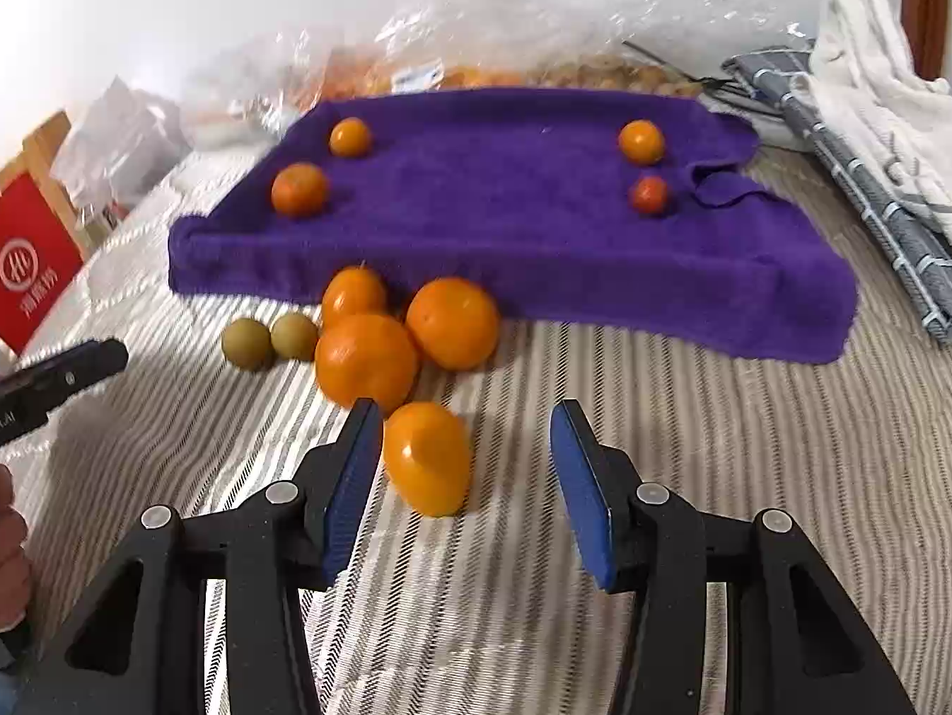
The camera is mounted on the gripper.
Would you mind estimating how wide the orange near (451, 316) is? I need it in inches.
about 1.6 in
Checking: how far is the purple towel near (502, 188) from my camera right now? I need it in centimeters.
about 27.7 cm
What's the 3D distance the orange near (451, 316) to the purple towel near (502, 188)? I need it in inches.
about 5.2 in
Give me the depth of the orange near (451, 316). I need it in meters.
about 0.174 m
